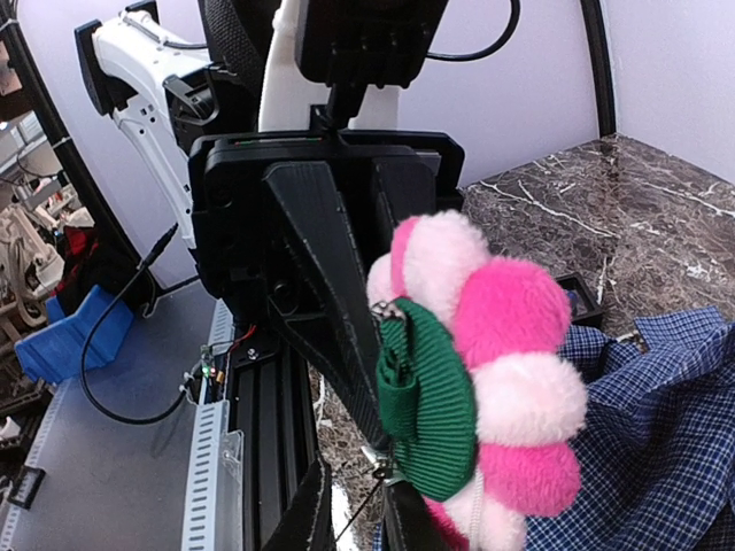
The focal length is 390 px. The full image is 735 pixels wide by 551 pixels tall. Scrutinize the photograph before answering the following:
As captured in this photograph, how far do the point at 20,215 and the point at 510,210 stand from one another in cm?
132.5

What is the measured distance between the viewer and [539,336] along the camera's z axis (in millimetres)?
50

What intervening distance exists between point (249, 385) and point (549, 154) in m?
0.703

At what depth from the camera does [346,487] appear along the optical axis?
0.995 feet

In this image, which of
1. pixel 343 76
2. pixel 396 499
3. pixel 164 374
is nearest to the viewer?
pixel 396 499

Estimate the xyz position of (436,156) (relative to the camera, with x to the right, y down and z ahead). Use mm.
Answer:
(28, -42, 131)

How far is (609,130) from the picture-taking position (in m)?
0.687

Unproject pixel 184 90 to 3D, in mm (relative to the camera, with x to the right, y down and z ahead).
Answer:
(-114, -123, 222)

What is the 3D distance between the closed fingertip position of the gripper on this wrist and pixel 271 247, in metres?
0.076

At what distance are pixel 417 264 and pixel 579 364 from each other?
0.292 m

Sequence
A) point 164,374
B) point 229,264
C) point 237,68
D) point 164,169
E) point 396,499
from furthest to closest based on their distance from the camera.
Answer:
point 164,374, point 164,169, point 237,68, point 229,264, point 396,499

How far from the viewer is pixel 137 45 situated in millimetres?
264

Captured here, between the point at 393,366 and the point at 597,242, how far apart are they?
47.5cm

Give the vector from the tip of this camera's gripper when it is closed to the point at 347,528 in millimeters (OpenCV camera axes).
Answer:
(-8, 150, 178)

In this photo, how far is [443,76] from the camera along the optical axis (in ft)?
1.999

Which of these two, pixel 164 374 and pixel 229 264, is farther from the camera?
pixel 164 374

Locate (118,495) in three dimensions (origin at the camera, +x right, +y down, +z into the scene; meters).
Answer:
(-0.276, 0.253, 0.349)

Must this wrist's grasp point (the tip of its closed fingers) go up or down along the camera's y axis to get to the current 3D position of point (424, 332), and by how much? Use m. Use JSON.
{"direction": "up", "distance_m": 0.042}

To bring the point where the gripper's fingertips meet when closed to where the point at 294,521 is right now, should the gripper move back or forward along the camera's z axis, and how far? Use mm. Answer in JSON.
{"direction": "back", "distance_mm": 30}

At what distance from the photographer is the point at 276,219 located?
0.357ft

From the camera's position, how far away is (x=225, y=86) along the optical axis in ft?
0.657

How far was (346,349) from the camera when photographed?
3.65 inches

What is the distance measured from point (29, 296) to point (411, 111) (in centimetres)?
247.8

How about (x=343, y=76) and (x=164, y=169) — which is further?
(x=164, y=169)

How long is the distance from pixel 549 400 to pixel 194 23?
0.663 meters

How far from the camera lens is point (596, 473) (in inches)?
7.23

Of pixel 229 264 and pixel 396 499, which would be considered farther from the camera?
pixel 229 264
